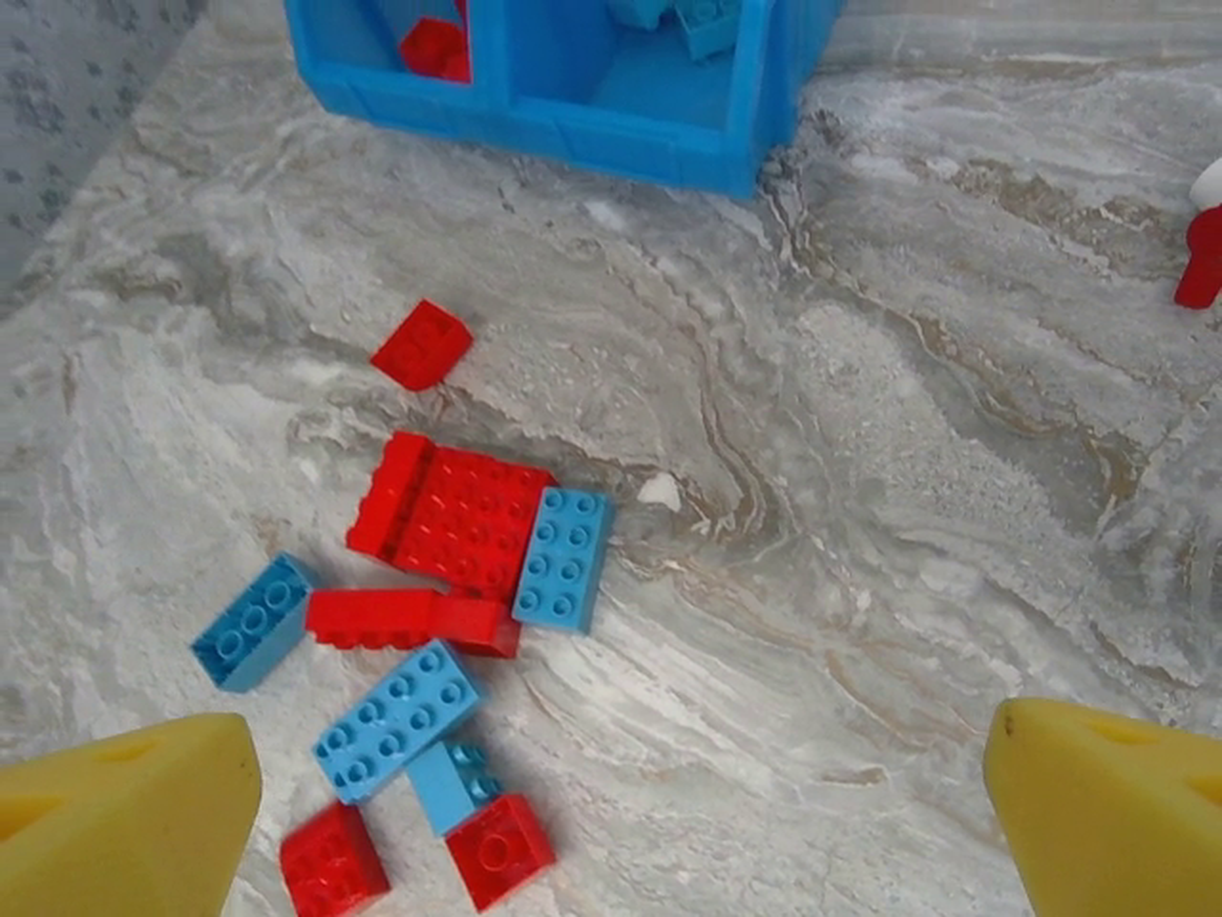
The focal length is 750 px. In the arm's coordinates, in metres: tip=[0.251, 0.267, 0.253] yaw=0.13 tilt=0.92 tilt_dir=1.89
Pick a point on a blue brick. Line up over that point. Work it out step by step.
Blue brick: at (430, 692)
Where the gripper would land: (767, 795)
Error right in the image: about -0.130 m
Error up in the image: about 0.042 m
Image right, in the arm's axes = (cos(yaw), sin(yaw)) = (cos(0.13), sin(0.13)) = (0.992, 0.130)
Image up, in the arm's axes = (-sin(yaw), cos(yaw)) = (-0.130, 0.992)
Move = error right * image right + error up * image up = -0.130 * (0.992, 0.130) + 0.042 * (-0.130, 0.992) = (-0.134, 0.025) m
New position = tip + move = (0.251, 0.267) + (-0.134, 0.025) = (0.117, 0.292) m
Length of the move = sqrt((-0.134)^2 + 0.025^2) = 0.136 m
Already lined up (within 0.02 m)? 0.136 >= 0.02, so no
